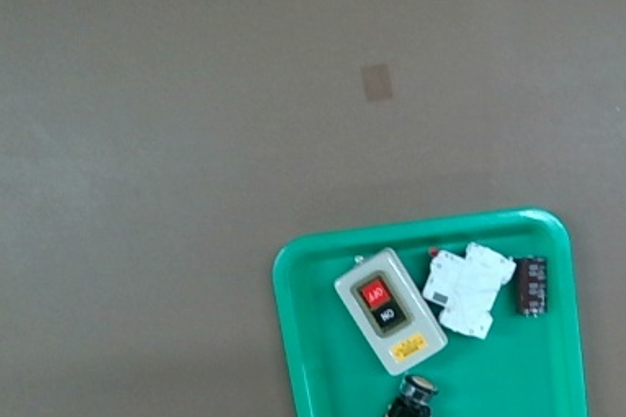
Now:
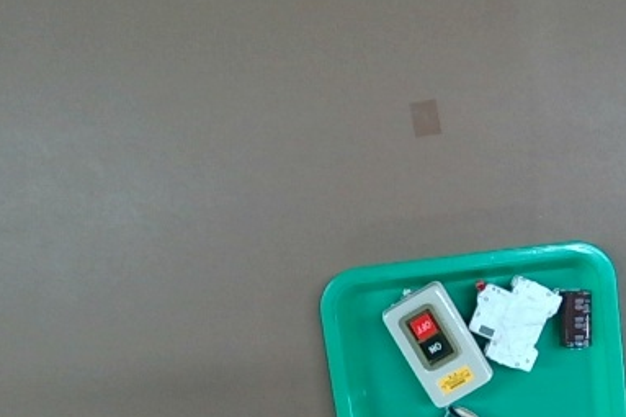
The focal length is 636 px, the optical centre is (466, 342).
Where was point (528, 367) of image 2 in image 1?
[483, 334]
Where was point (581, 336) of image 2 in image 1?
[535, 302]
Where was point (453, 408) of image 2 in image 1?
[409, 376]
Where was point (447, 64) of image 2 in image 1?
[397, 26]
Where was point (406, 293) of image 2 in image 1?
[358, 261]
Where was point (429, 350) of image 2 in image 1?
[381, 318]
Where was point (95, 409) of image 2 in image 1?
[47, 381]
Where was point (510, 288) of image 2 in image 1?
[464, 255]
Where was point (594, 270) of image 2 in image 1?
[548, 236]
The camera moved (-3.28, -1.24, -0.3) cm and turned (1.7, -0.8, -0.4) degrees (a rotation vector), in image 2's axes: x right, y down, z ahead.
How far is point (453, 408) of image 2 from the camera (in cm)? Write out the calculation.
Same point in image 1: (409, 376)
Lens distortion: small
Without the rotation = (409, 376) rotated by (-1.7, 0.8, 0.4) degrees = (418, 395)
Parallax in x = 418 - 453 = -35 px
Pixels from centre = 418 - 466 = -48 px
Depth = (focal length * move right - pixels from centre * move ahead) / parallax = (636 * (-3.28) - (-48) * (-0.3)) / (-35) = (-2086.08 - 14.4) / (-35) = -2100.48 / (-35) = 60.0 cm
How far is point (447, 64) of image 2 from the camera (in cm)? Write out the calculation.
Same point in image 1: (397, 26)
Lens distortion: small
Without the rotation = (397, 26) rotated by (-1.7, 0.8, 0.4) degrees = (409, 49)
Parallax in x = 409 - 447 = -38 px
Pixels from centre = 409 - 466 = -57 px
Depth = (focal length * move right - pixels from centre * move ahead) / parallax = (636 * (-3.28) - (-57) * (-0.3)) / (-38) = (-2086.08 - 17.1) / (-38) = -2103.18 / (-38) = 55.3 cm
